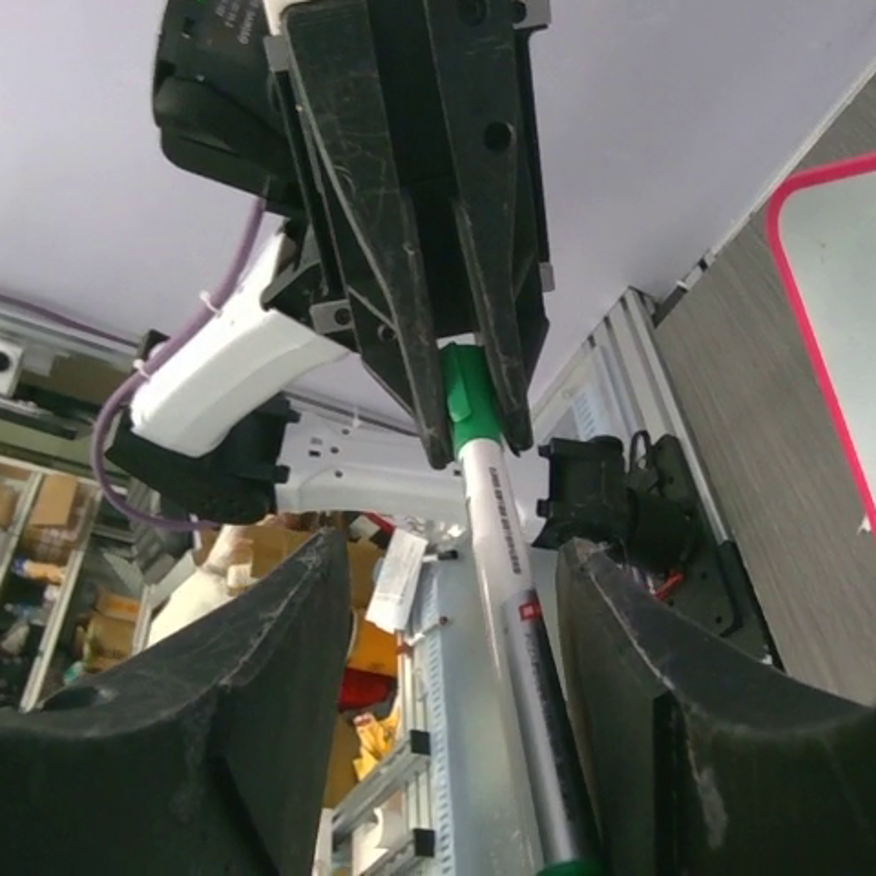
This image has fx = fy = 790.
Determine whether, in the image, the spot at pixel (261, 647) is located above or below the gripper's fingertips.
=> below
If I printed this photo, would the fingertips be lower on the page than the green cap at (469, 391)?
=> yes
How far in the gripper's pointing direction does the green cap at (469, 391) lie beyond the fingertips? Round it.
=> around 5 cm
